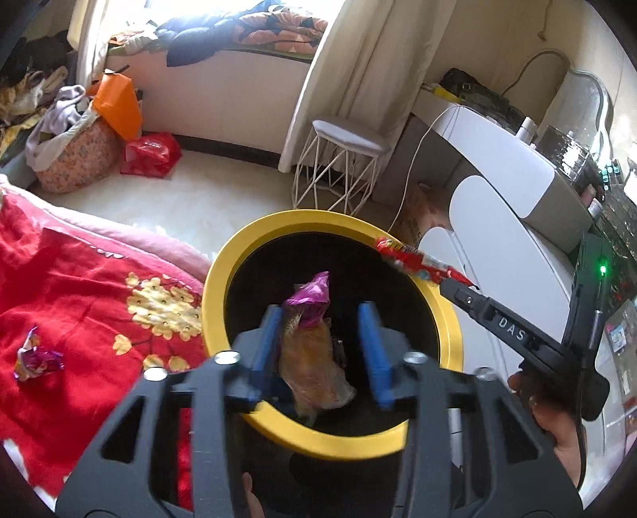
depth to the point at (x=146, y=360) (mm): 144
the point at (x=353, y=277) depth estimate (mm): 344
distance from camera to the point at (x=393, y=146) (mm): 1152
